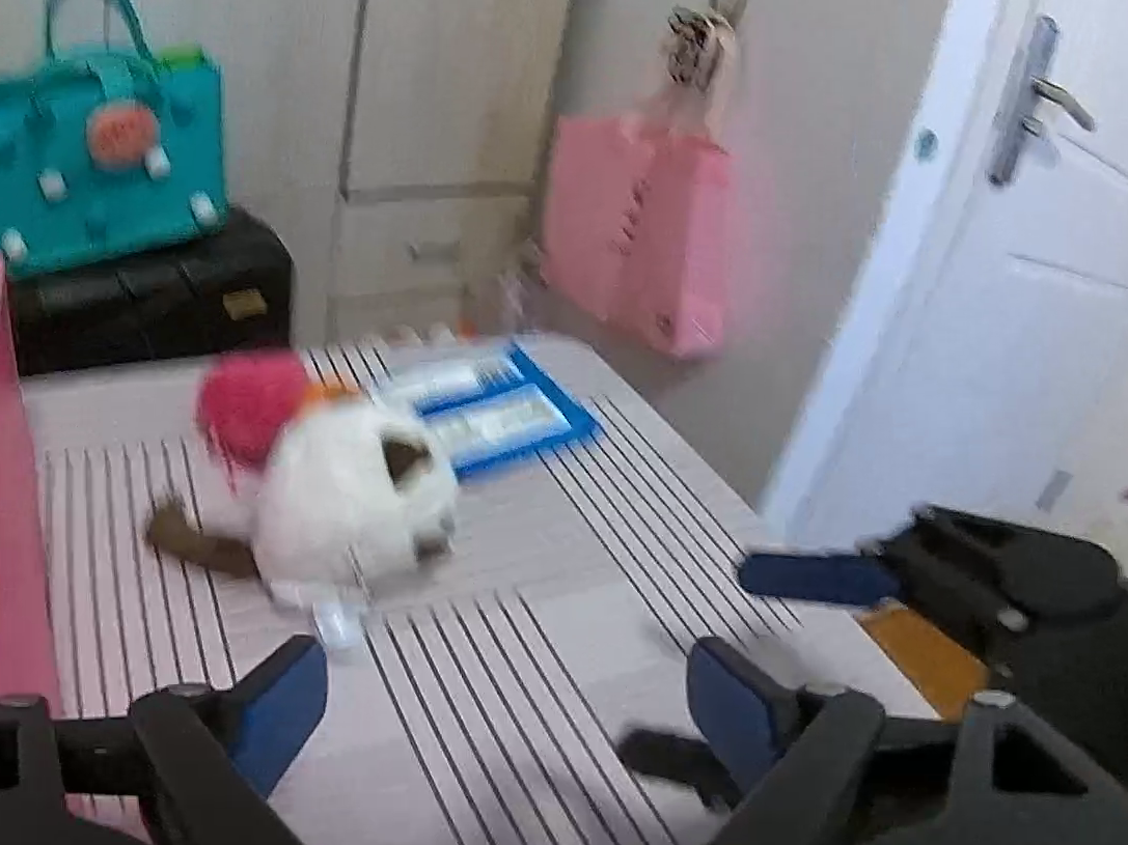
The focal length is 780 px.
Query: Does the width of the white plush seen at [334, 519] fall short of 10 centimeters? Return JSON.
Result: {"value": true}
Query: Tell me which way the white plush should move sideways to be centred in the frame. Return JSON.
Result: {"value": "right"}
